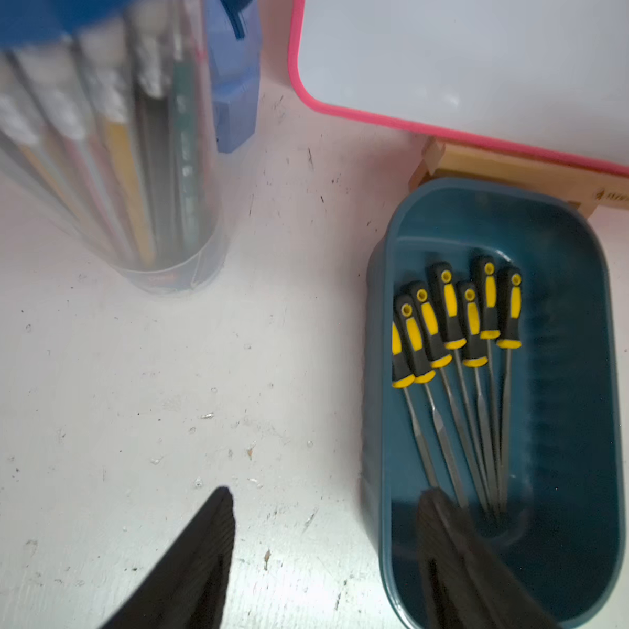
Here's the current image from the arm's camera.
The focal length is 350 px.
left or right from the fingertips to the shallow teal plastic storage box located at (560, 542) ... right
the shallow teal plastic storage box height off gripper centerline, wrist view ... 15.1 cm down
